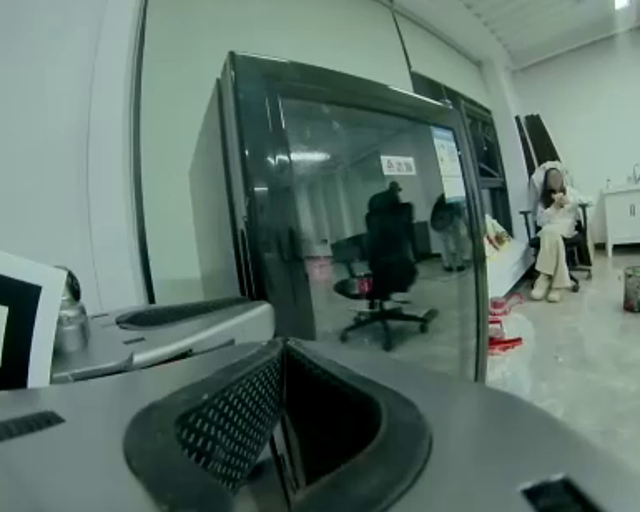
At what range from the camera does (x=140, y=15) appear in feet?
1.960

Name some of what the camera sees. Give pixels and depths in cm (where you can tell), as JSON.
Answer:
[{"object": "tall black fridge", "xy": [339, 215], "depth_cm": 23.4}, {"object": "seated person", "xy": [559, 225]}, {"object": "bin", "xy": [635, 286]}]

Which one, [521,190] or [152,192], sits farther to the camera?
[521,190]

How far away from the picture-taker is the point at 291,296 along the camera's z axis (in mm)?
204

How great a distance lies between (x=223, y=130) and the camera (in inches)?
8.05

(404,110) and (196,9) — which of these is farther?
(196,9)

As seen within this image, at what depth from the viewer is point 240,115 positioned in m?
0.177

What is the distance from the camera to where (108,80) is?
0.474 meters

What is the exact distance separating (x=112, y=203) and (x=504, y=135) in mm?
3749

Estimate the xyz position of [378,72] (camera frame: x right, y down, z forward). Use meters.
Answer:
(0.419, -1.200, 1.400)

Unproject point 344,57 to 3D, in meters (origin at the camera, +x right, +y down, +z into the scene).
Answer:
(0.179, -1.173, 1.230)

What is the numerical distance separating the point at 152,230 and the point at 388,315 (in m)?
0.784

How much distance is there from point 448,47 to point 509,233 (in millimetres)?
2260

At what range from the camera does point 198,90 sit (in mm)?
784

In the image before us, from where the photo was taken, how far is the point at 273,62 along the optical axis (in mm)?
190

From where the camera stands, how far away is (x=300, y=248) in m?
0.208

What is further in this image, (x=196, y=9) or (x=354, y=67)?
(x=354, y=67)

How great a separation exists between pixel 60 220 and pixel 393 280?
2.684ft
